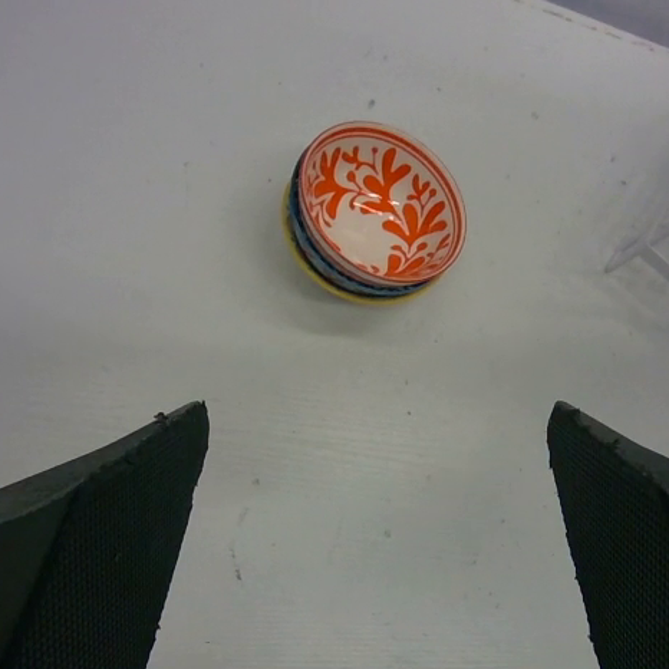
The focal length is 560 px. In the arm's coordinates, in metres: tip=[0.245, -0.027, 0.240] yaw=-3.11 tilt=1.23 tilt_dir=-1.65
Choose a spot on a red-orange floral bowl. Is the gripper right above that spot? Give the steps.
Red-orange floral bowl: at (382, 204)
Spot straight below the gripper: (276, 513)
Error right in the picture ~ 0.055 m
Error up in the picture ~ 0.213 m
Picture right, in the arm's axes = (cos(yaw), sin(yaw)) = (cos(-3.11), sin(-3.11)) = (-1.000, -0.032)
Picture up, in the arm's axes = (-sin(yaw), cos(yaw)) = (0.032, -1.000)
Move = error right * picture right + error up * picture up = 0.055 * (-1.000, -0.032) + 0.213 * (0.032, -1.000) = (-0.048, -0.215) m
New position = tip + move = (0.245, -0.027) + (-0.048, -0.215) = (0.197, -0.242) m
Length of the move = sqrt((-0.048)**2 + (-0.215)**2) = 0.220 m
Lined up (within 0.02 m)? 0.220 >= 0.02, so no
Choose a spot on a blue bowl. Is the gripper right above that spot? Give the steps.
Blue bowl: at (328, 272)
Spot straight below the gripper: (276, 513)
Error right in the picture ~ 0.016 m
Error up in the picture ~ 0.144 m
Picture right, in the arm's axes = (cos(yaw), sin(yaw)) = (cos(-3.11), sin(-3.11)) = (-1.000, -0.032)
Picture up, in the arm's axes = (-sin(yaw), cos(yaw)) = (0.032, -1.000)
Move = error right * picture right + error up * picture up = 0.016 * (-1.000, -0.032) + 0.144 * (0.032, -1.000) = (-0.011, -0.145) m
New position = tip + move = (0.245, -0.027) + (-0.011, -0.145) = (0.234, -0.172) m
Length of the move = sqrt((-0.011)**2 + (-0.145)**2) = 0.145 m
Lined up (within 0.02 m)? 0.145 >= 0.02, so no
